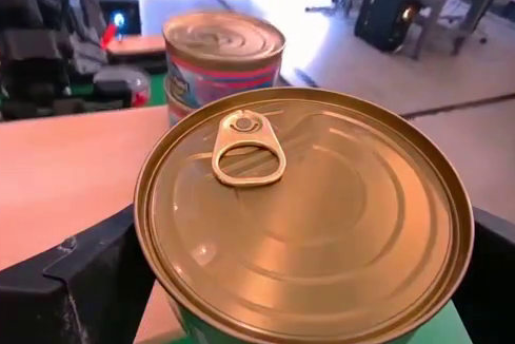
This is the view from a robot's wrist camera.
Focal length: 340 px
As shown by the wrist cam, the gripper reaches the gold-topped tin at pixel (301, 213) in aim by moving up.
